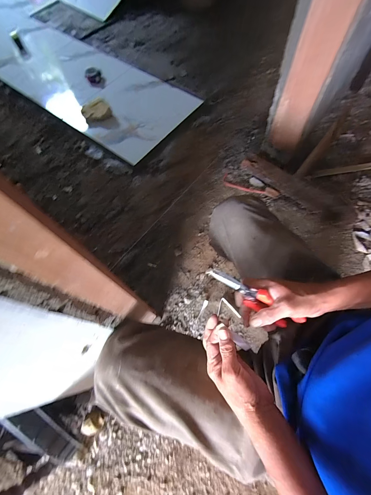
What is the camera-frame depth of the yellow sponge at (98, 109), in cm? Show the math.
Edge pixels: (83, 117), (109, 105)
Physical span parallel to the image plane: about 12.7 cm
Span in the image = sqrt((109 - 83)^2 + (117 - 105)^2) = 29 px
Focal length: about 240 px
Depth = focal length * physical span / span in the image = 240 * 12.7 / 29 = 105.1 cm
